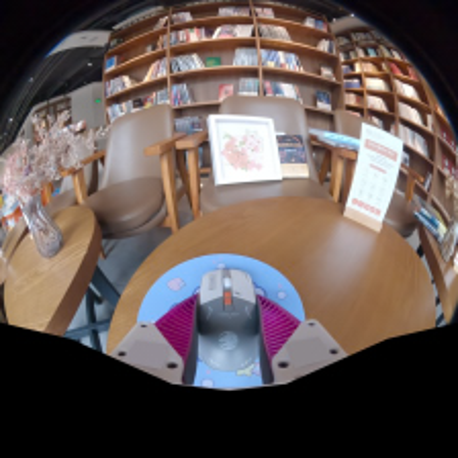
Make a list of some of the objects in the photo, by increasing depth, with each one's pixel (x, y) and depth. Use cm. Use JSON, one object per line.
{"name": "small wooden table", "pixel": [367, 287], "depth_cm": 20.0}
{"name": "blue round mouse pad", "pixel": [185, 279], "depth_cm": 23.6}
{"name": "white framed picture", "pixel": [244, 148], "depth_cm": 68.2}
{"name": "brown leather chair", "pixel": [135, 193], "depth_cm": 71.3}
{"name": "dark book", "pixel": [291, 148], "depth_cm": 74.2}
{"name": "brown leather chair", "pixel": [289, 117], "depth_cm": 74.7}
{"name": "dark book", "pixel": [324, 101], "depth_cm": 129.3}
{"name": "dark book", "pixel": [138, 103], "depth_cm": 141.5}

